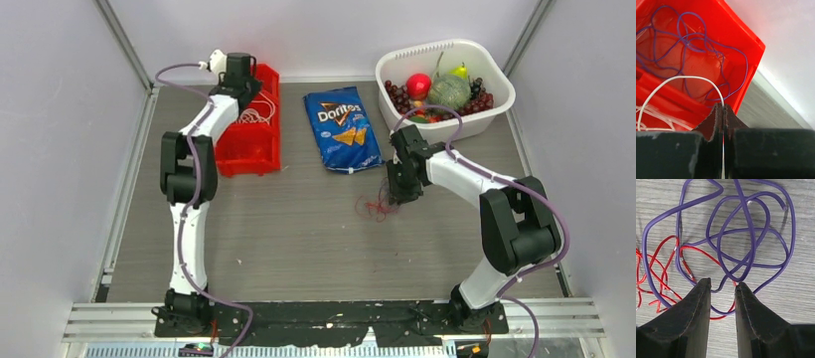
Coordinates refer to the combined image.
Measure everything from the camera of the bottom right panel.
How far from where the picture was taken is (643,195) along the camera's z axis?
0.480ft

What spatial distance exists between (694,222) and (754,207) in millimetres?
39

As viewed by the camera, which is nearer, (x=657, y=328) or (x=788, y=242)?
(x=657, y=328)

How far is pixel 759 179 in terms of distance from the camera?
0.13m

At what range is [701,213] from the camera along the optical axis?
148 millimetres

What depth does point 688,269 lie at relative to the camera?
0.17 meters

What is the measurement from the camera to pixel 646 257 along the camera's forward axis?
0.16 m

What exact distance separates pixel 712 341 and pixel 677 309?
5.17 inches

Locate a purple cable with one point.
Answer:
(738, 234)

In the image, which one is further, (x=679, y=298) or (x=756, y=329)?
(x=679, y=298)

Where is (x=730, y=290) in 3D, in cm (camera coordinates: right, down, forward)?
(0.4, 1.6, 18.1)

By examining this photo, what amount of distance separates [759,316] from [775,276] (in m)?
0.08

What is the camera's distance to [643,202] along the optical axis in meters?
0.15

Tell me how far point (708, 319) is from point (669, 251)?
0.06 m

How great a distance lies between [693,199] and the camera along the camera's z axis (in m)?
0.14

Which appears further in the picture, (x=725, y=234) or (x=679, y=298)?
(x=679, y=298)

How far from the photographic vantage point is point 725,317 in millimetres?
198

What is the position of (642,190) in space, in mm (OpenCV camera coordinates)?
(-49, -47, 145)
